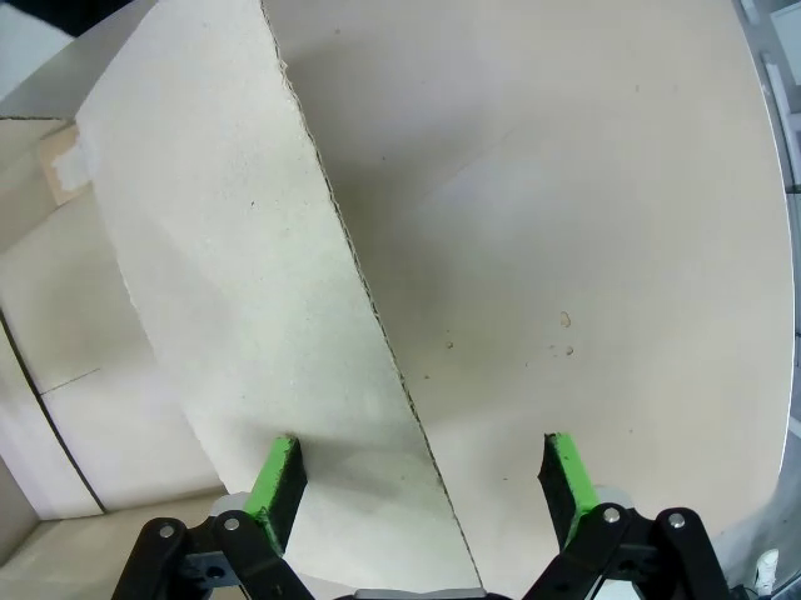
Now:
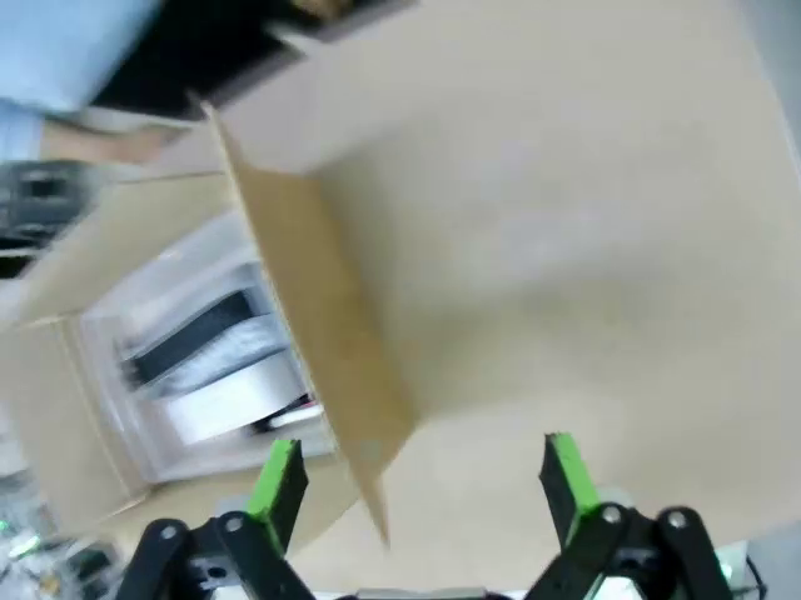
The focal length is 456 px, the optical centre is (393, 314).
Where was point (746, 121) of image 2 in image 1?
[727, 87]
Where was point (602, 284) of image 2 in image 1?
[552, 281]
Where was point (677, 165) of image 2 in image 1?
[649, 131]
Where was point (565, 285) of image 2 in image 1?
[502, 284]
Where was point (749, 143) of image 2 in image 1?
[730, 111]
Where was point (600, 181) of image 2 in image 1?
[552, 146]
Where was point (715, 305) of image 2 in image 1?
[687, 304]
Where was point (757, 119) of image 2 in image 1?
[739, 85]
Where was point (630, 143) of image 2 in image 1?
[592, 98]
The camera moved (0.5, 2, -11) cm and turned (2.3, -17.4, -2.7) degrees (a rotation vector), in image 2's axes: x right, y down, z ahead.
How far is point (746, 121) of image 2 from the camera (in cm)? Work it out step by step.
Same point in image 1: (727, 87)
Lens distortion: too large to triangulate
Estimated depth ~ 25.0 cm
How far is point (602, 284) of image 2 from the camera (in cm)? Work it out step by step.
Same point in image 1: (552, 281)
Lens distortion: too large to triangulate
Estimated depth ~ 32.8 cm
